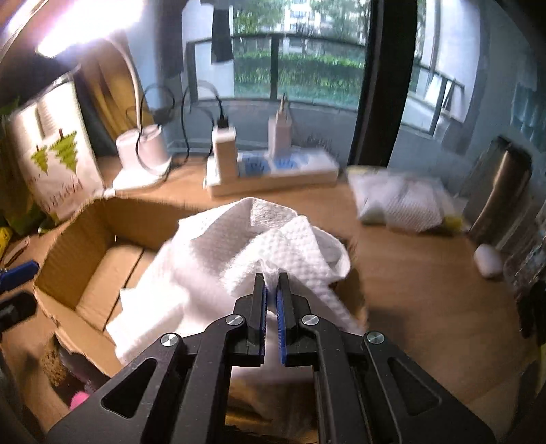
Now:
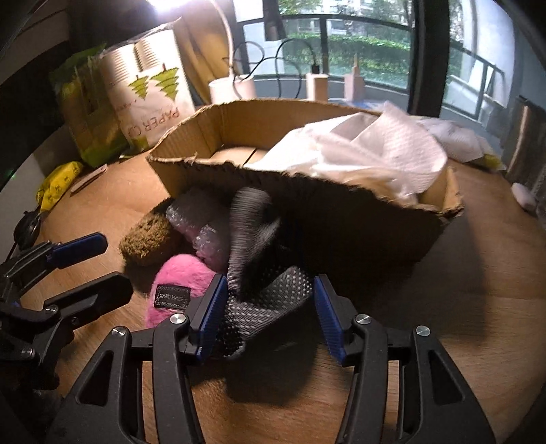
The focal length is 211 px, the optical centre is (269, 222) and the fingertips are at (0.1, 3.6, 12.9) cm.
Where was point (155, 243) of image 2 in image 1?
[61, 377]
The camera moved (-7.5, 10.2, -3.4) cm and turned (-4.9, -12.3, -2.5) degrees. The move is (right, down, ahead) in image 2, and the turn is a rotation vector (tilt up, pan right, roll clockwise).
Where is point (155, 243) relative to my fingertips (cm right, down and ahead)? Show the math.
In image 1: (61, 377)
Lens distortion: too large to triangulate
Estimated depth: about 15.0 cm
Right of the camera: about -9.1 cm
Down from the camera: about 1.6 cm
Offset = (right, down, depth) - fingertips = (-9.1, 1.6, 15.0) - (0.1, 3.6, 12.9) = (-9.2, -2.0, 2.1) cm
Would the fingertips close on that exact spot? no
